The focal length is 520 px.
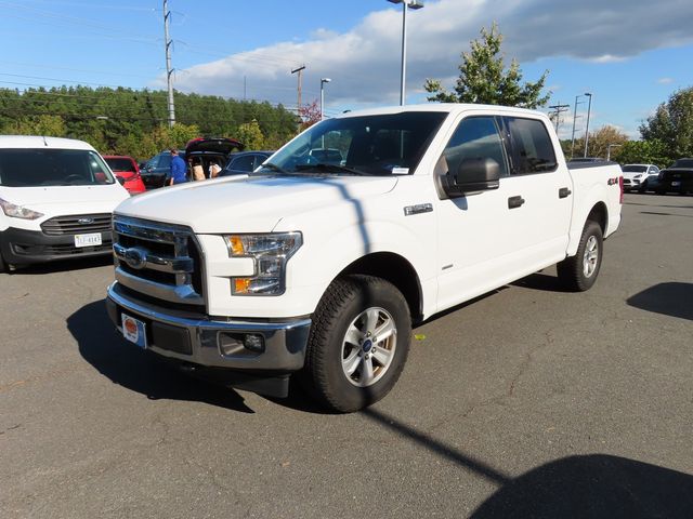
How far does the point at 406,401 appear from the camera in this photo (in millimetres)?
3451

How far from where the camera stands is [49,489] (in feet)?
8.41

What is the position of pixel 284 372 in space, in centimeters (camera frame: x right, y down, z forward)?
(-34, 61, 283)

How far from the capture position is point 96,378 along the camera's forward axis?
3.80 metres

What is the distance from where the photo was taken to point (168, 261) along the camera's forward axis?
298cm

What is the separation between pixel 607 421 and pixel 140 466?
2.71 m

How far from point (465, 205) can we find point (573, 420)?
1627 mm

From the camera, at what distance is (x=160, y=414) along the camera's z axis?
3295 mm

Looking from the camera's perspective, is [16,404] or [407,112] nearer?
[16,404]

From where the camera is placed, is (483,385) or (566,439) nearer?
(566,439)

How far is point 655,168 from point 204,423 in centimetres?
3238

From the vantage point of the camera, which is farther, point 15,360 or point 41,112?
point 41,112

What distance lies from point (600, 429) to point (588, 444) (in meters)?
0.22

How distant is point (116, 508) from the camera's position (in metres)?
2.42

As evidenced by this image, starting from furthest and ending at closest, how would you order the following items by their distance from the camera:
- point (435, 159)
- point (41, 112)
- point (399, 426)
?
point (41, 112) → point (435, 159) → point (399, 426)

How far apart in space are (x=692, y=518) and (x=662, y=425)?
894mm

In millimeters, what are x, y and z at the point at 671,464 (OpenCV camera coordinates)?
(1696, 1070, 2723)

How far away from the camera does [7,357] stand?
4223 millimetres

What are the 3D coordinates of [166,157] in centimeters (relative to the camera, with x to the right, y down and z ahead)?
(-640, -363, 1853)

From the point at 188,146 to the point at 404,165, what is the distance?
316 inches

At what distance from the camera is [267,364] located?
277cm

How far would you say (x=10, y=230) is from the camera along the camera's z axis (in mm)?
6828

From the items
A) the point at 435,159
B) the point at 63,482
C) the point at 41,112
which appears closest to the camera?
the point at 63,482
